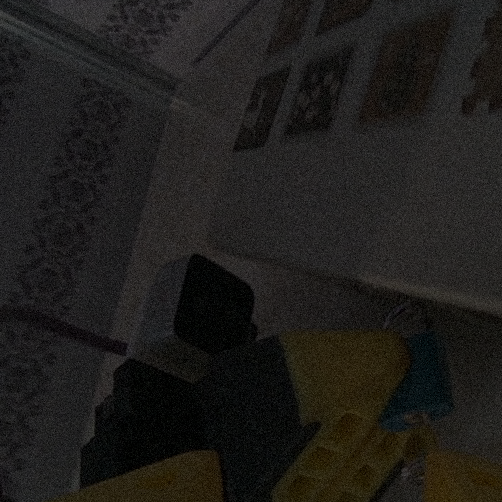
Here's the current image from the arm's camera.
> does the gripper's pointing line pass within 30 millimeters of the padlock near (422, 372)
nope
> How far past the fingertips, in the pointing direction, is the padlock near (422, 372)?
69 millimeters
